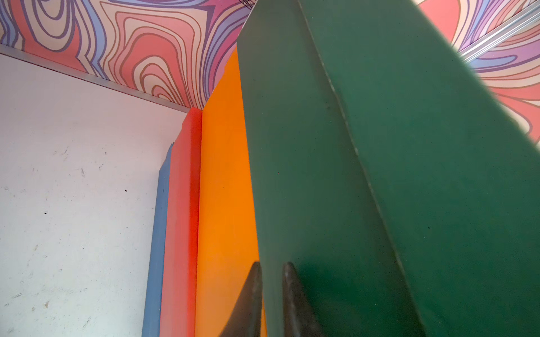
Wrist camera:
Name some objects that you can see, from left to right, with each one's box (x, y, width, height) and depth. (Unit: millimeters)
blue book: [142, 144, 31, 193]; 281 mm
red book: [159, 108, 43, 229]; 204 mm
orange book: [195, 50, 64, 287]; 160 mm

